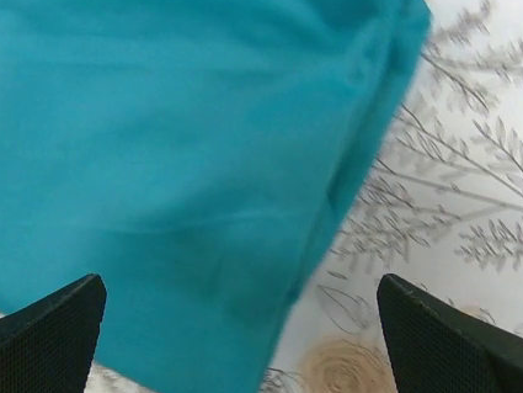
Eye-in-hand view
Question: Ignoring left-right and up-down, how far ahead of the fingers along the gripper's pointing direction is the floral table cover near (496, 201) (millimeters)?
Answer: 39

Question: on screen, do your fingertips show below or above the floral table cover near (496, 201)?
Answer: below

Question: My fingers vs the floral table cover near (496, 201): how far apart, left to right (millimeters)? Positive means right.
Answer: 94

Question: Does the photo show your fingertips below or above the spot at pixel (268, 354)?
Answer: above

